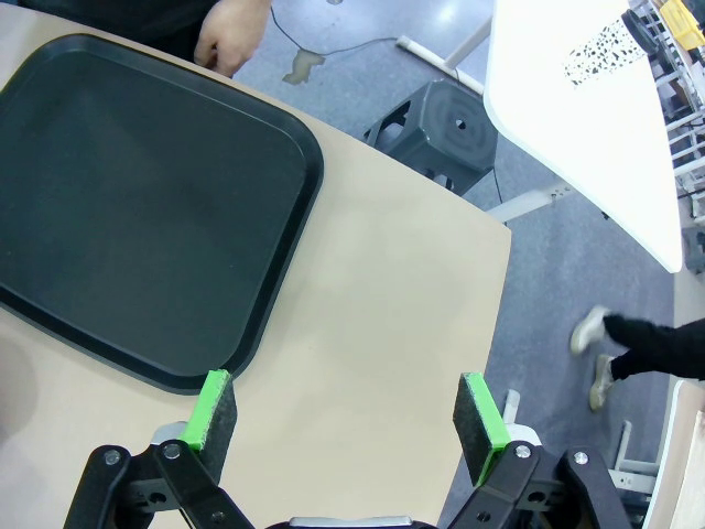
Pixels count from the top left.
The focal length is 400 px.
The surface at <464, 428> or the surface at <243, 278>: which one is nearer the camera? I'd say the surface at <464, 428>.
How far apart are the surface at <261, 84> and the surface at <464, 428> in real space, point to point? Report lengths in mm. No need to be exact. I get 1430 millimeters.
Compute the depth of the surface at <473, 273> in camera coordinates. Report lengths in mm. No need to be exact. 421 millimeters from the camera.
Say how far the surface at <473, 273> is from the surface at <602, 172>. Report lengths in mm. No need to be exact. I'd say 371 millimeters.
